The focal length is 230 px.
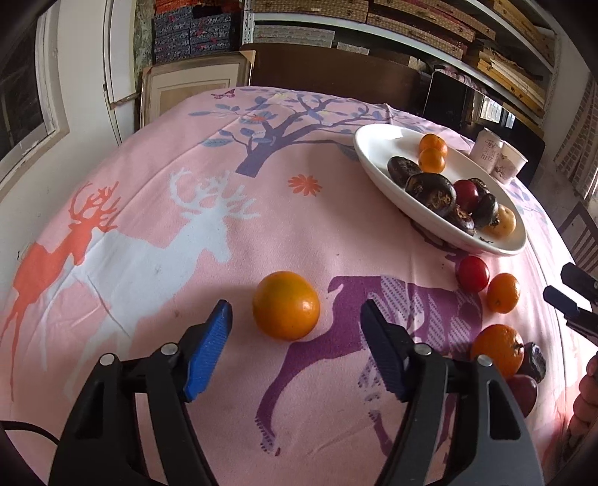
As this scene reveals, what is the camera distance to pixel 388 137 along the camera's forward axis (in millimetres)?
288

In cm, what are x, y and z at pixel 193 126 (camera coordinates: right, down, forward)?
(-15.6, -18.3, 29.3)

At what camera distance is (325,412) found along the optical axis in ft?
0.320

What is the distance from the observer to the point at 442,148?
10.56 inches

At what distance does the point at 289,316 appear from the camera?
9.9cm

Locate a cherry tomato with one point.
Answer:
(471,273)

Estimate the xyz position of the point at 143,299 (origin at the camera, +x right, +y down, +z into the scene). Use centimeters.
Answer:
(-9.9, 3.5, 12.3)

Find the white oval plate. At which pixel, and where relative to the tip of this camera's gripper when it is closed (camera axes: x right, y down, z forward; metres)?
(378,149), offset (0.108, -0.162, 0.139)

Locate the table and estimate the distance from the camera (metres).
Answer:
(157, 209), 0.172 metres

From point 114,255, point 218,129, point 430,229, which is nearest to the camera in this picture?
point 114,255

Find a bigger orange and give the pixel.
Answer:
[497, 349]

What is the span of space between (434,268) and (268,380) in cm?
15.3

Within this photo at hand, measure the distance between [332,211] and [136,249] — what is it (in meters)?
0.165

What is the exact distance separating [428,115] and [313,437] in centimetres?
122.8

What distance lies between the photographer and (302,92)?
471mm

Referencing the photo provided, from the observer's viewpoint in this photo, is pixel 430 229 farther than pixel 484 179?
No

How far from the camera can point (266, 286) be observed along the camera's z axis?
4.29 inches

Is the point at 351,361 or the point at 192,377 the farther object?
the point at 351,361

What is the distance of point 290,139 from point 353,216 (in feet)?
0.512

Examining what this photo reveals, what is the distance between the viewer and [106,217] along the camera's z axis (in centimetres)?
15.7

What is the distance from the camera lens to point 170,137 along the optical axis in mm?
262
